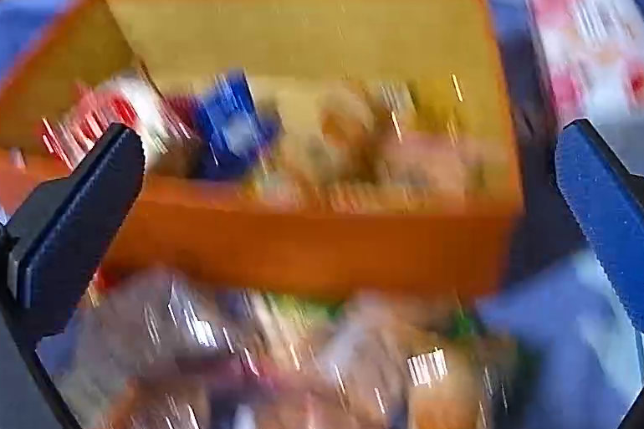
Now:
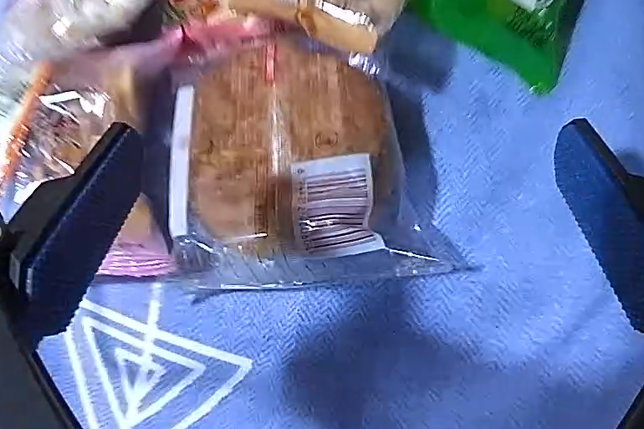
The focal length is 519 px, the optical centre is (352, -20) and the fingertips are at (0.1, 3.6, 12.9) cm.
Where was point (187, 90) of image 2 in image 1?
[246, 408]
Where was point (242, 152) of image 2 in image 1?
out of view
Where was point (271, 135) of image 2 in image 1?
out of view
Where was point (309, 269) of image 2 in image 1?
out of view
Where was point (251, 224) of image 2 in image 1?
out of view
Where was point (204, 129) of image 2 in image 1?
out of view
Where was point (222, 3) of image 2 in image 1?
[279, 363]
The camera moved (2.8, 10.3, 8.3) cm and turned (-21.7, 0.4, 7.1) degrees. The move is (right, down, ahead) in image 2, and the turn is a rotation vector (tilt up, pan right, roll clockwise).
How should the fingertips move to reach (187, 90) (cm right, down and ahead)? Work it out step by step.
In image 1: (246, 408)
Lens distortion: large, but it mostly cancels out here
With the camera's turn undone = (246, 408) rotated by (21.7, -0.4, -7.1) degrees = (296, 155)
Disparity in x = 296 − 187 = 109 px
Pixels from centre = 296 − 352 = -56 px
Depth = (focal length × move right − pixels from centre × move ahead) ÷ disparity = (519 × 2.8 − (-56) × 8.3) ÷ 109 = (1453.2 − (-464.8)) ÷ 109 = 1918 ÷ 109 = 17.6 cm
Right of the camera ≈ -5.9 cm
Down from the camera ≈ 3.9 cm
Offset = (right, down, depth) − fingertips = (-5.9, 3.9, 17.6) − (0.1, 3.6, 12.9) = (-6.0, 0.3, 4.7) cm
Between the fingers? no
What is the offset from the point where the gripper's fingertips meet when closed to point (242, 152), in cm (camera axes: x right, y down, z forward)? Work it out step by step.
In image 1: out of view, so can't triangulate
Depth by eye ≈ 15.6 cm
Right of the camera ≈ -3.5 cm
Down from the camera ≈ 5.5 cm
Offset = (right, down, depth) − fingertips = (-3.5, 5.5, 15.6) − (0.1, 3.6, 12.9) = (-3.6, 1.9, 2.7) cm
Between the fingers? no
